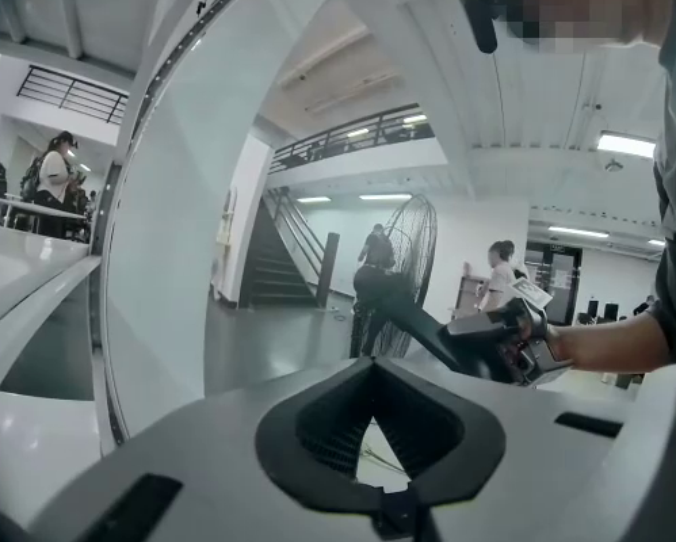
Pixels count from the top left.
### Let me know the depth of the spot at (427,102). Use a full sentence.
In this image, the depth of the spot at (427,102) is roughly 135.3 centimeters.

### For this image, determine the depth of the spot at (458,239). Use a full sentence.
Seen from the camera, the spot at (458,239) lies at a depth of 301.8 centimeters.

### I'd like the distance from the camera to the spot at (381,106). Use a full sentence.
Measured from the camera, the spot at (381,106) is 308.6 centimeters away.

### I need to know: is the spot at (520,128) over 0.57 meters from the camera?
Yes.

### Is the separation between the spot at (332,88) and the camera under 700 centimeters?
Yes.

